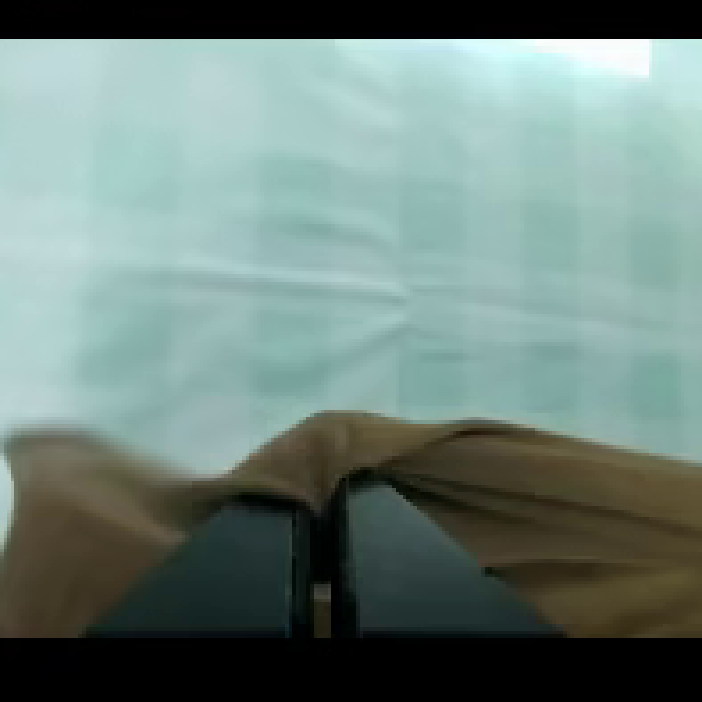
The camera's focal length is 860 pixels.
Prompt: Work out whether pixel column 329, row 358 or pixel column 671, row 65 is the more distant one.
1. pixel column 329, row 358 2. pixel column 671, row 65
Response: 2

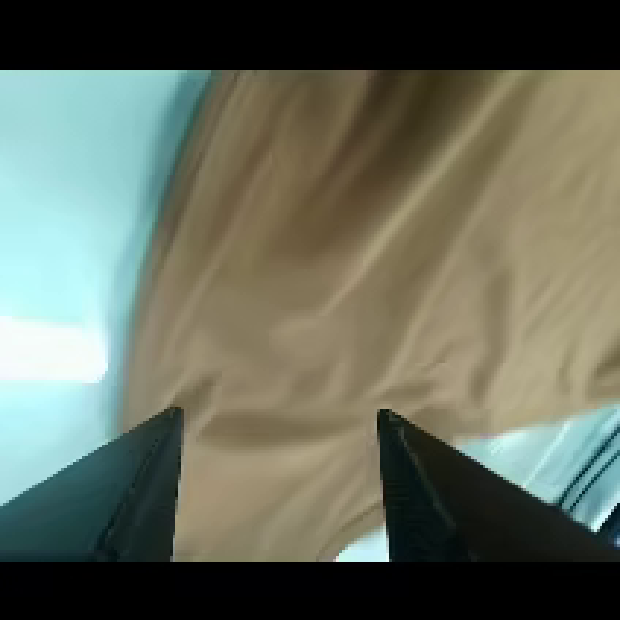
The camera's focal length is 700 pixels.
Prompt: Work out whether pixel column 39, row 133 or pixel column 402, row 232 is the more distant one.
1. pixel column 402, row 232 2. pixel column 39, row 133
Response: 1

